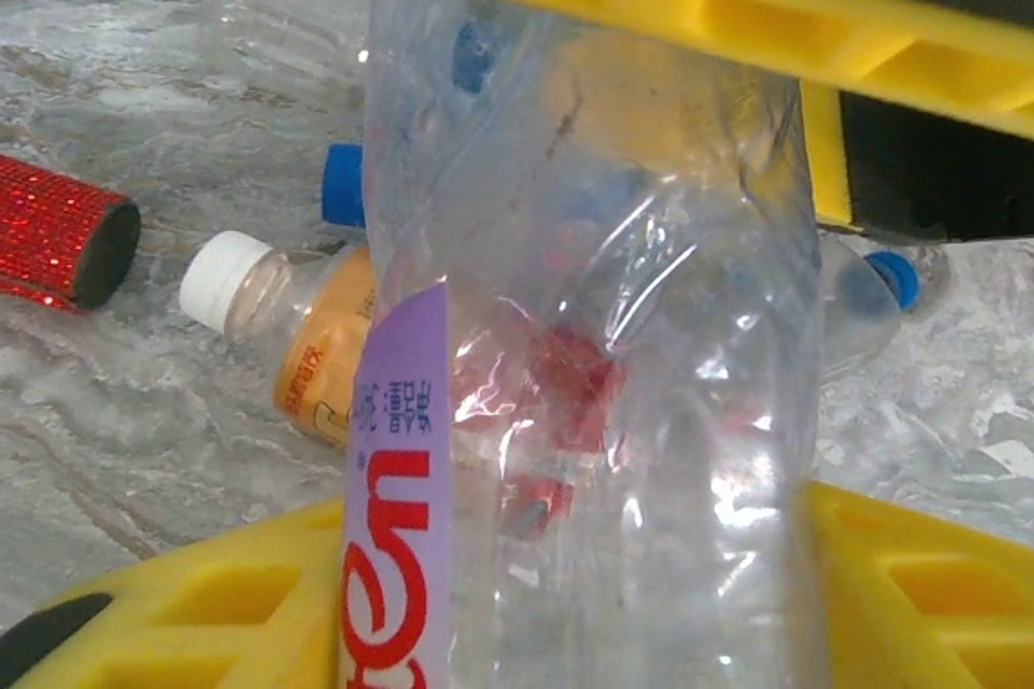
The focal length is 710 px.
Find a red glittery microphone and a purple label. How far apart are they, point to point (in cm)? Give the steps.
Red glittery microphone: at (65, 233), depth ≈ 20.2 cm
Purple label: at (399, 504), depth ≈ 5.8 cm
Gap across the image ≈ 13.7 cm
Depth gap = 20.2 - 5.8 = 14.4 cm
Distance = √(gap across the image² + depth gap²) = √(13.7² + 14.4²) = 19.9 cm
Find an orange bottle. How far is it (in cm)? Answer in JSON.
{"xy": [295, 305], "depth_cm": 20.9}
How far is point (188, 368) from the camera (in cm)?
22.6
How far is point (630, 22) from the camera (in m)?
0.057
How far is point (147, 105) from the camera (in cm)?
28.5
